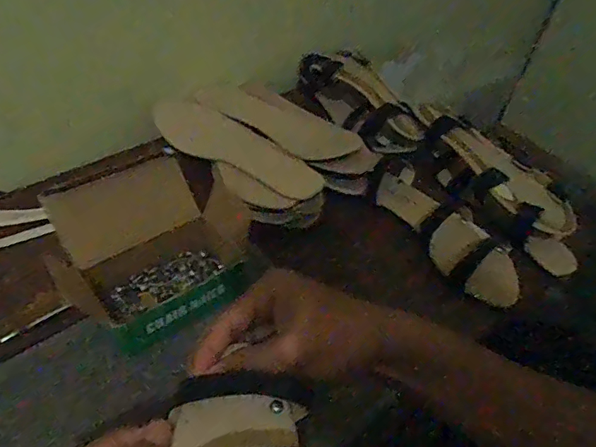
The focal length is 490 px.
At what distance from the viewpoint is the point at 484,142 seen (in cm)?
57.6

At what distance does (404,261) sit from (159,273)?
0.254 m

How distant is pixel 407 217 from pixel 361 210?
2.04 inches

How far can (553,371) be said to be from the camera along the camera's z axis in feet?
1.442

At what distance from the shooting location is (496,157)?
0.555m

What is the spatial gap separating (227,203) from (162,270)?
0.324 ft

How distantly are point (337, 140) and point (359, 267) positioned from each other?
175 mm

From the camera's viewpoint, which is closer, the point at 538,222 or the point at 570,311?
the point at 570,311

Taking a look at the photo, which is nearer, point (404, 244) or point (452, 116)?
point (404, 244)

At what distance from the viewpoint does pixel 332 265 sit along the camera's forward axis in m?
0.522

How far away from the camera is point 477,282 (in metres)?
0.508

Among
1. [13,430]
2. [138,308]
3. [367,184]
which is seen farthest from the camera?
[367,184]

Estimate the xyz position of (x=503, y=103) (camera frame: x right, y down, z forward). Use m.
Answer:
(0.218, -0.128, 0.524)

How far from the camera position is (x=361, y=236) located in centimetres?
54.8

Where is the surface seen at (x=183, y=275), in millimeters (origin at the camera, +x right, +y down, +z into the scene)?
(-107, 49, 462)

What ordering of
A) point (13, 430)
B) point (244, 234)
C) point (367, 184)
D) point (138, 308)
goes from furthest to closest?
point (367, 184)
point (244, 234)
point (138, 308)
point (13, 430)

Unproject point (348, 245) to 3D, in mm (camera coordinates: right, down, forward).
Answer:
(55, 24, 538)

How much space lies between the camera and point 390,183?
1.947ft

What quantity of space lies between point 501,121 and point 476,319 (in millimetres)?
222

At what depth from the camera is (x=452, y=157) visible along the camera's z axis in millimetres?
571

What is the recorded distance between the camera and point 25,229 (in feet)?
1.682
